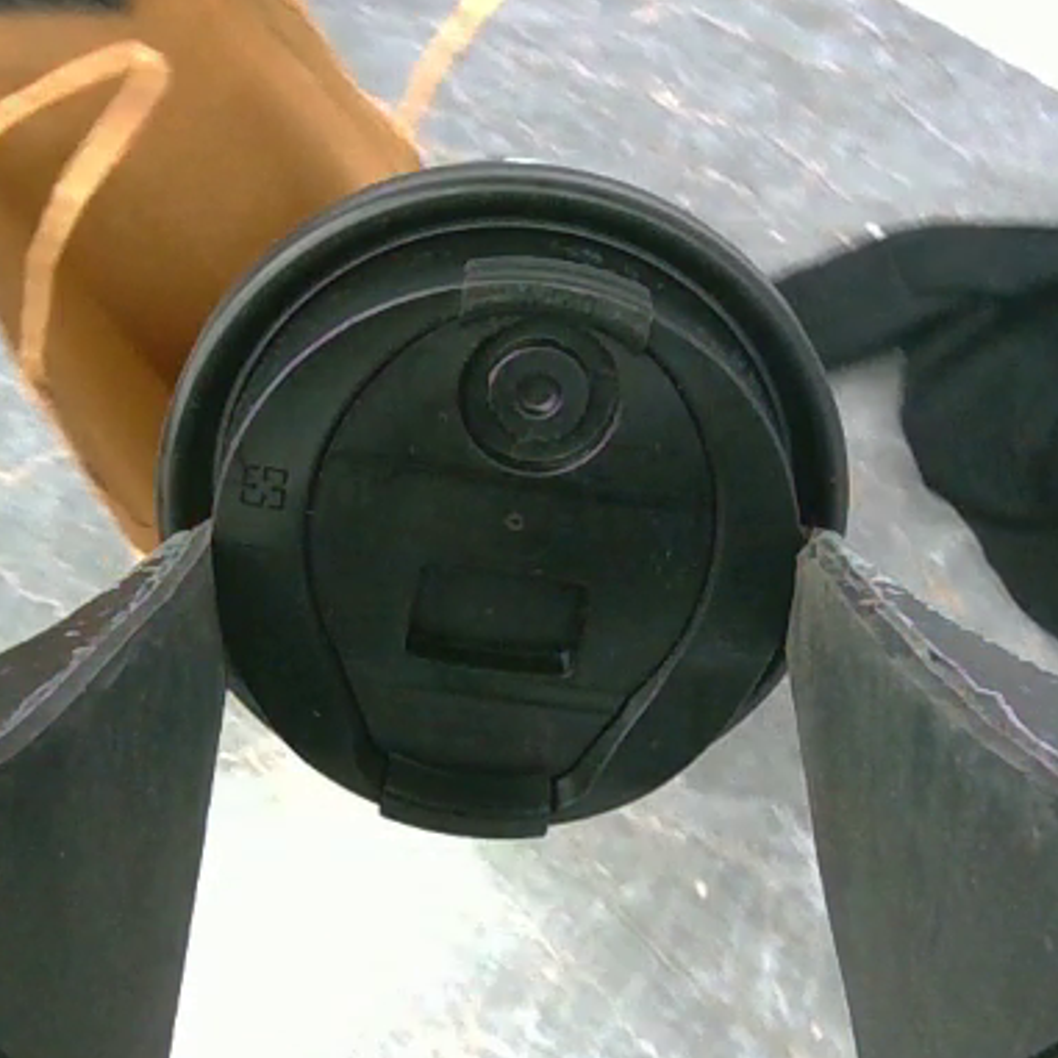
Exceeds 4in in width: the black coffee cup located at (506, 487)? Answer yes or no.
no
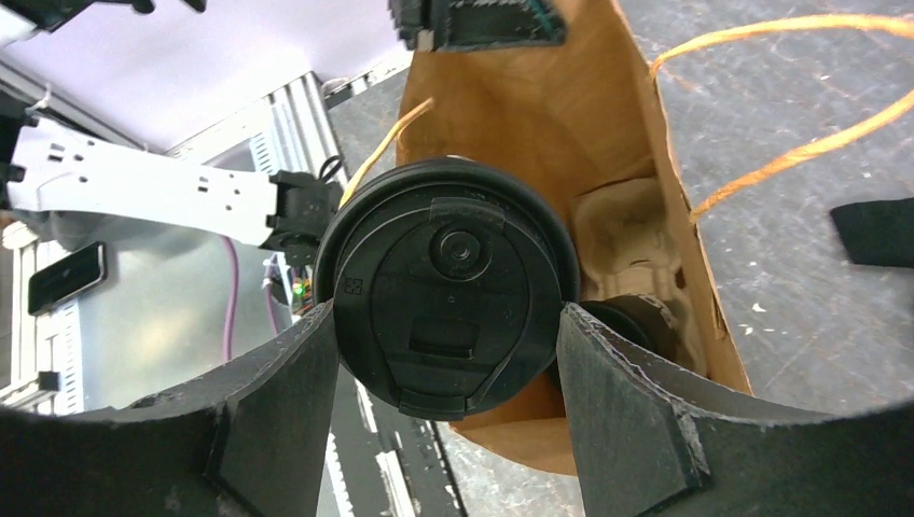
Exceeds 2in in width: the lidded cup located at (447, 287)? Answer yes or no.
yes
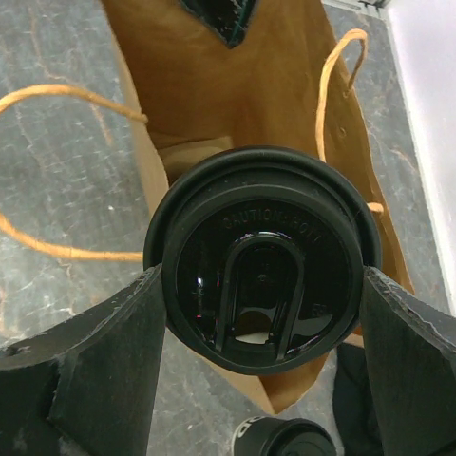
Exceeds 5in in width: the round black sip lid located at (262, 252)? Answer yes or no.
no
